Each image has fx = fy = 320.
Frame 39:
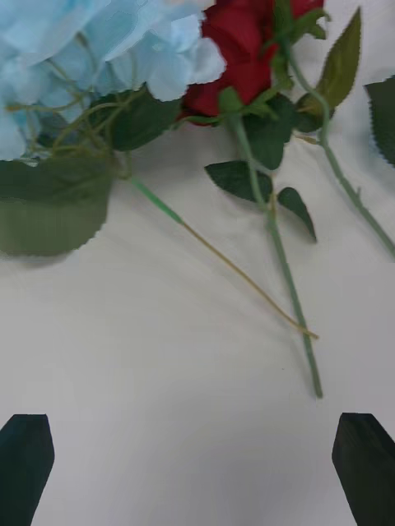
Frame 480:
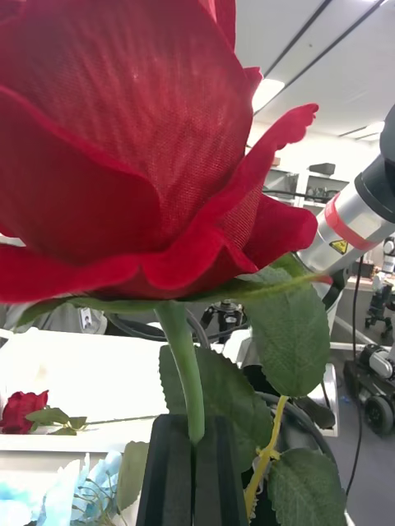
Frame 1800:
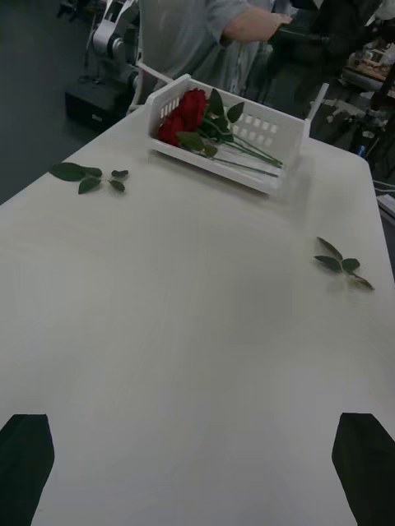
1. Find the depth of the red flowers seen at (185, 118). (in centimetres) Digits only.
76.6
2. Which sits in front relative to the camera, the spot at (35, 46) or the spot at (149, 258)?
spot at (149, 258)
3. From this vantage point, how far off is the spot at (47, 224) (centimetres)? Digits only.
53.8
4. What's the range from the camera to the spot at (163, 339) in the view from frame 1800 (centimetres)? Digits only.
44.0
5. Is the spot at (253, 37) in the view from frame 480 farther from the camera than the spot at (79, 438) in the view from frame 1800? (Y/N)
Y.
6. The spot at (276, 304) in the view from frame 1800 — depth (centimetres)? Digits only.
53.0
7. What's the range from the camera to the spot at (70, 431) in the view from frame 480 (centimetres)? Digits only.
57.7
